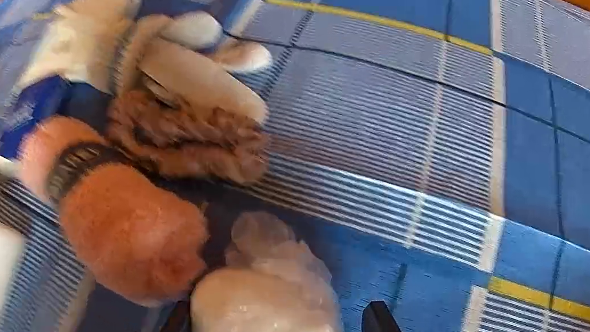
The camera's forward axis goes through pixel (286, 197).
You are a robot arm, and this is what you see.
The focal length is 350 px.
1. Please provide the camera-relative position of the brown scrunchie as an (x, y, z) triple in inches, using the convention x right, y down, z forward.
-1.8, -1.3, 6.1
